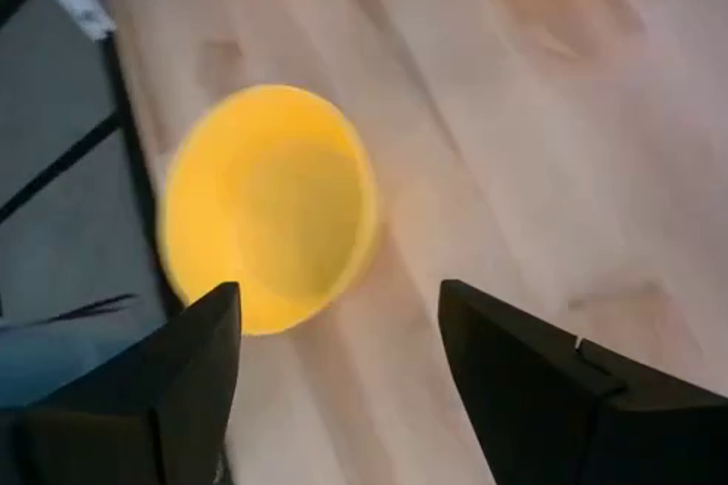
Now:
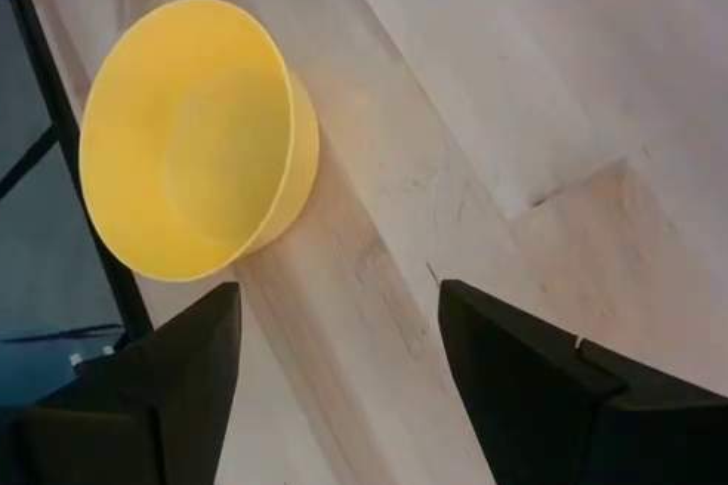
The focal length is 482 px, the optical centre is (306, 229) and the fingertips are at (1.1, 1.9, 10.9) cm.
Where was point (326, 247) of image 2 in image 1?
[376, 318]
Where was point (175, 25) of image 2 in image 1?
[261, 106]
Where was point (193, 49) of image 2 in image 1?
[273, 125]
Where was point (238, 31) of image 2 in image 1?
[319, 118]
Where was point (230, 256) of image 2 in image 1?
[299, 317]
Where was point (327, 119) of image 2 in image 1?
[390, 203]
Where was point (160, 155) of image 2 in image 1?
[234, 214]
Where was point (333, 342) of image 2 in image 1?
[374, 406]
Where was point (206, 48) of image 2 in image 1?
[286, 125]
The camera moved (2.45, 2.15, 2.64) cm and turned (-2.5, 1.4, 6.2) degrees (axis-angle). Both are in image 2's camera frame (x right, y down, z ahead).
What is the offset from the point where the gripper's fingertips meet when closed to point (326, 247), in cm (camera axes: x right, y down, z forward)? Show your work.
Same point in image 1: (376, 318)
Lens distortion: small
Without the rotation = (376, 318) rotated by (2.5, -1.4, -6.2) degrees = (372, 289)
Disparity in x = 372 - 326 = 46 px
Pixels from centre = 372 - 306 = 66 px
Depth = (focal length * move right - pixels from centre * move ahead) / disparity = (482 * 2.45 - 66 * 2.64) / 46 = (1180.9 - 174.24) / 46 = 1006.66 / 46 = 21.9 cm
Right of the camera = (x - centre x) * depth / focal length = (326 - 306) * 21.9 / 482 = 0.9 cm
Down from the camera = (y - centre y) * depth / focal length = (247 - 229) * 21.9 / 482 = 0.8 cm
From the fingertips = (right, down, depth) - fingertips = (0.9, 0.8, 21.9) - (1.1, 1.9, 10.9) = (-0.2, -1.1, 11.0) cm
Between the fingers? no
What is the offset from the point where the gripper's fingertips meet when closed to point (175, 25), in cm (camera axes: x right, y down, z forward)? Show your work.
Same point in image 1: (261, 106)
Lens distortion: small
Without the rotation = (261, 106) rotated by (2.5, -1.4, -6.2) degrees = (234, 89)
Disparity in y = 89 - 25 = 64 px
Pixels from centre = 89 - 229 = -140 px
Depth = (focal length * move down - pixels from centre * move ahead) / disparity = (482 * 2.15 - (-140) * 2.64) / 64 = (1036.3 - (-369.6)) / 64 = 1405.9 / 64 = 22.0 cm
Right of the camera = (x - centre x) * depth / focal length = (175 - 306) * 22.0 / 482 = -6.0 cm
Down from the camera = (y - centre y) * depth / focal length = (25 - 229) * 22.0 / 482 = -9.3 cm
From the fingertips = (right, down, depth) - fingertips = (-6.0, -9.3, 22.0) - (1.1, 1.9, 10.9) = (-7.1, -11.2, 11.1) cm
Between the fingers? no
